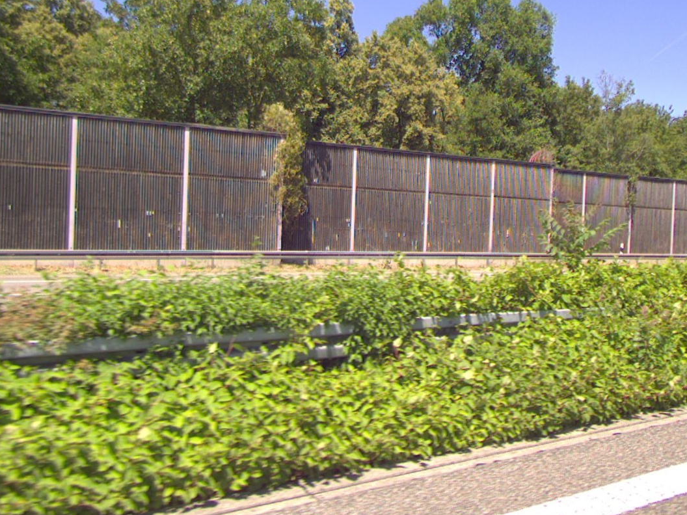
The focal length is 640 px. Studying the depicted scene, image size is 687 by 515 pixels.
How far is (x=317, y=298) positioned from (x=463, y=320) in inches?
60.2

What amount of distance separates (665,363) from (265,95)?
2899 centimetres

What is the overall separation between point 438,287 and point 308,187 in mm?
23088

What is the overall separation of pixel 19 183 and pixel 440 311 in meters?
20.7

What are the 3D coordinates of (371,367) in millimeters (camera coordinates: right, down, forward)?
(216, 810, 4940)

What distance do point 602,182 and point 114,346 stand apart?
38.8 meters

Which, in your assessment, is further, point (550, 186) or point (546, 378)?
point (550, 186)

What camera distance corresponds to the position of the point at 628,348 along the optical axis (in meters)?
6.30

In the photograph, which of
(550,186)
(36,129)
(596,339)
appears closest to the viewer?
(596,339)

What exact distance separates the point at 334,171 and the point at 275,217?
4407mm

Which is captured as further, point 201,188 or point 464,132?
point 464,132

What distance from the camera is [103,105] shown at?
2821 cm

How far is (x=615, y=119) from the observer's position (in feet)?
136

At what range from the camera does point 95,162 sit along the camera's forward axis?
23.5 m

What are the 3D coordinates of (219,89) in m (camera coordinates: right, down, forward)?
(-5.20, -6.81, 26.83)

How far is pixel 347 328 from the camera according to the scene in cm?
559

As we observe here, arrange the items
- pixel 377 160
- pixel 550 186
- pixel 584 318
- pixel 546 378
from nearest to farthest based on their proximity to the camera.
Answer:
1. pixel 546 378
2. pixel 584 318
3. pixel 377 160
4. pixel 550 186

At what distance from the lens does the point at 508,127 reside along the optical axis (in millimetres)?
50275

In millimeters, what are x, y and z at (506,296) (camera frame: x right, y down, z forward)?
(1697, 393, 6661)

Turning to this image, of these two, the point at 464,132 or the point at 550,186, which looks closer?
the point at 550,186

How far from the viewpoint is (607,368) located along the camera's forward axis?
5.82m

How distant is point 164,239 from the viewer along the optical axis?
24711mm

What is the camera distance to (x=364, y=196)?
3011cm
